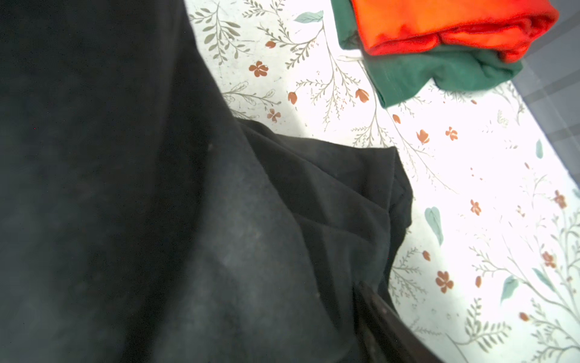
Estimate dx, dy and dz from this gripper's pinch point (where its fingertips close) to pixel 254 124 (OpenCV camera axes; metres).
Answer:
(-0.020, -0.090, 0.069)

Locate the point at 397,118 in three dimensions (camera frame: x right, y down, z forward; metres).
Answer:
(0.120, -0.056, 0.208)

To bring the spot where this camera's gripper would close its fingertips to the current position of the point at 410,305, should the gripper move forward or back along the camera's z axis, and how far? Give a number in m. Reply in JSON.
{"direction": "forward", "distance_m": 0.065}

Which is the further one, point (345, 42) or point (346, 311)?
point (345, 42)

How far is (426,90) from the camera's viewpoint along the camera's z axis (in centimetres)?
22.8

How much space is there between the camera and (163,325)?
5.9cm

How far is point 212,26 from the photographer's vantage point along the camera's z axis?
18.8 cm

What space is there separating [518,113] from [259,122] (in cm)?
32.6

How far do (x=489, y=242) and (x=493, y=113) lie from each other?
0.149m

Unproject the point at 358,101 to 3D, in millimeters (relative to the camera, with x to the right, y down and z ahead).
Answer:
(78, -70, 203)

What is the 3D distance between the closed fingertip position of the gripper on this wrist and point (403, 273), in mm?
126

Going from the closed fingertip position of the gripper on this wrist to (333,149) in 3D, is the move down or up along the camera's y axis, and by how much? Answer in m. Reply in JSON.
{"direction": "up", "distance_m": 0.071}

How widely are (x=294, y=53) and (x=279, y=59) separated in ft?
0.060

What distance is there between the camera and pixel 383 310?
2.64 inches

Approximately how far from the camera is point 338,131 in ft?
0.617

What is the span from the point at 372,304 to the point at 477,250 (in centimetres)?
19.0

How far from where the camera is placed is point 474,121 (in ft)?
0.762

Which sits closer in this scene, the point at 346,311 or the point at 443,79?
the point at 346,311

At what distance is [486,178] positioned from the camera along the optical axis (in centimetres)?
21.3

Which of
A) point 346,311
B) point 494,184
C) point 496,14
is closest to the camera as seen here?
point 346,311

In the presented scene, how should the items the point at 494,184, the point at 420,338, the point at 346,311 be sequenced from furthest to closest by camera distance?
the point at 494,184, the point at 420,338, the point at 346,311

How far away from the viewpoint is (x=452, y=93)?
0.236 metres

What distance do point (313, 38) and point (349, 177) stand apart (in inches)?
5.72

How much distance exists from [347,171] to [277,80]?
0.331 ft

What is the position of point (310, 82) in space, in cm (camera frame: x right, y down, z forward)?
(2.9, -8.5, 19.6)

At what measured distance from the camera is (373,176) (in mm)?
164

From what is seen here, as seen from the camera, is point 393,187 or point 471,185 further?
point 471,185
